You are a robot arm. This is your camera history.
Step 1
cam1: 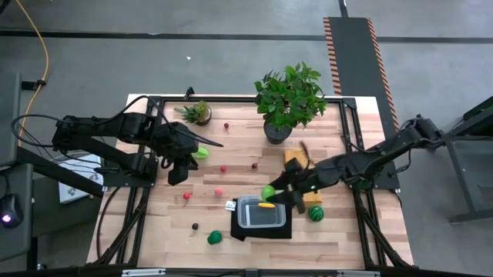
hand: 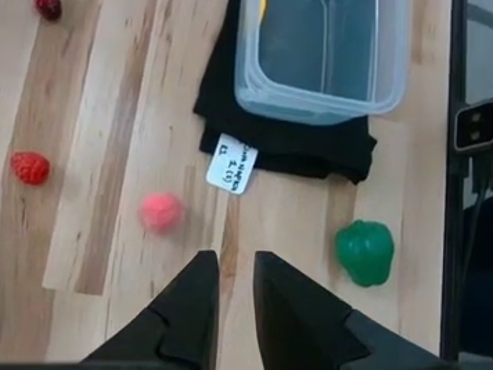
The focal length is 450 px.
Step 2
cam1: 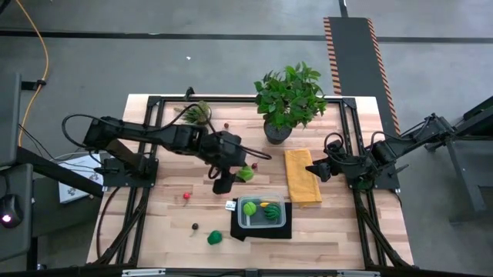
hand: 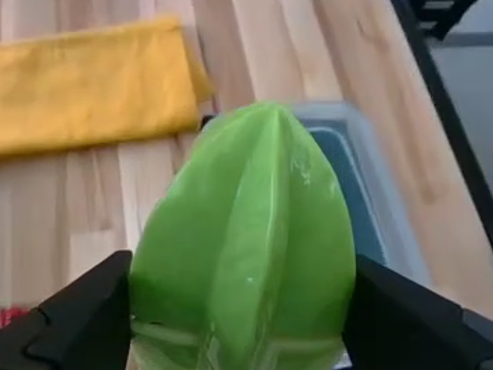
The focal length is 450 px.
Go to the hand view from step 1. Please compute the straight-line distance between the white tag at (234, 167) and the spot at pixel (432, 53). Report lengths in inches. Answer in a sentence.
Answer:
distance from the white tag at (234, 167) to the spot at pixel (432, 53) is roughly 10.5 in
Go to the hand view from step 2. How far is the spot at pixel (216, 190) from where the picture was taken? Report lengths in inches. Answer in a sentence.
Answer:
Relative to the camera, the spot at pixel (216, 190) sits at a depth of 3.5 in.
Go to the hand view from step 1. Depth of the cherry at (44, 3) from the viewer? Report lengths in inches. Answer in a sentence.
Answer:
In camera coordinates, the cherry at (44, 3) has a depth of 13.2 in.
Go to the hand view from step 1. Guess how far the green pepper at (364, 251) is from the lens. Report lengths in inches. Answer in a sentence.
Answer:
From the lens, the green pepper at (364, 251) is about 14.8 in away.
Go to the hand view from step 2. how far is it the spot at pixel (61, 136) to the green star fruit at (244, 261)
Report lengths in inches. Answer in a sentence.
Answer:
The 3D distance between the spot at pixel (61, 136) and the green star fruit at (244, 261) comes to 12.6 in.
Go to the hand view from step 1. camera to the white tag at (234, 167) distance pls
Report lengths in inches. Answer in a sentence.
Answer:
The distance from the camera to the white tag at (234, 167) is 15.1 in.
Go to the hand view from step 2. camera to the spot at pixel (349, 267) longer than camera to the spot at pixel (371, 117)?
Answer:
no
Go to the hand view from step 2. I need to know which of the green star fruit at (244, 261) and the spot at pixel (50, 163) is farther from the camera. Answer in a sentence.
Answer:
Looking at the green star fruit at (244, 261) and the spot at pixel (50, 163), the one further back is the spot at pixel (50, 163).
